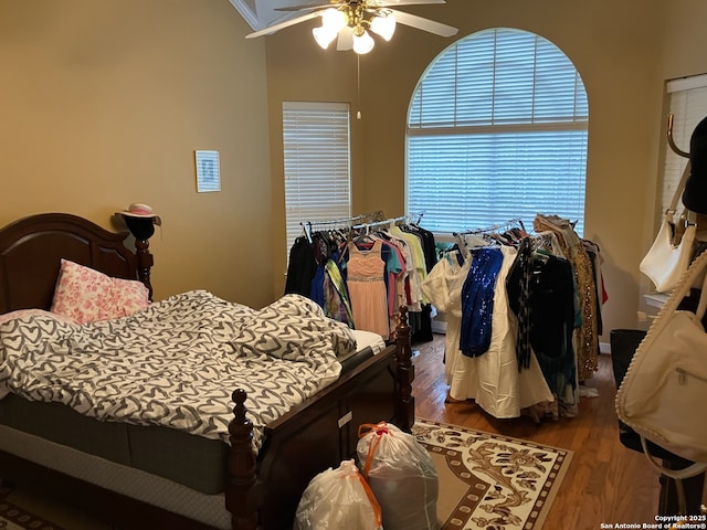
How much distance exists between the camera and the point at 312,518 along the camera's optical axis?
6.56 ft

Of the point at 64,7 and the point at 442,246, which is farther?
the point at 442,246

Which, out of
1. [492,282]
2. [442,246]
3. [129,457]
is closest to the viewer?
[129,457]

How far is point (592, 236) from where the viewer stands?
181 inches

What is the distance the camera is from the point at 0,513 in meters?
2.64

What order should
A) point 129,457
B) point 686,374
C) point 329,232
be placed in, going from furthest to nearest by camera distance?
point 329,232, point 129,457, point 686,374

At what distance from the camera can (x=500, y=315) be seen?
334 cm

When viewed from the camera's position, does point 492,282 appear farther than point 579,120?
No

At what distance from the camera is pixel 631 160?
4379 millimetres

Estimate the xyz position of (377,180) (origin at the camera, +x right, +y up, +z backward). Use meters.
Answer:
(0.23, 0.83, -5.57)

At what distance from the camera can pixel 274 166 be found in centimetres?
522

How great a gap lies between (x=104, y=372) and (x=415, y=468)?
4.53 feet

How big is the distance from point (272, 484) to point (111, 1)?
3291 mm

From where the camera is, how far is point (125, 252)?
12.4ft

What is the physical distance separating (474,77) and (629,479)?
3521 mm

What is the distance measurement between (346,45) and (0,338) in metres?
2.46

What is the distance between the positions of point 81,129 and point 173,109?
0.78 metres

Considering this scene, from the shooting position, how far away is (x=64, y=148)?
349cm

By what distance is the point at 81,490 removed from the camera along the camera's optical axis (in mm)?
2324

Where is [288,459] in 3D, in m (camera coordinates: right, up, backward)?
(-0.24, -0.73, -2.11)

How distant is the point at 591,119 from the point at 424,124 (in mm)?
1489

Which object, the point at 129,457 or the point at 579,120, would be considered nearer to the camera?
the point at 129,457

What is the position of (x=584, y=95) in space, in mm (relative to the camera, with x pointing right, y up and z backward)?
(1861, 1364, -4555)
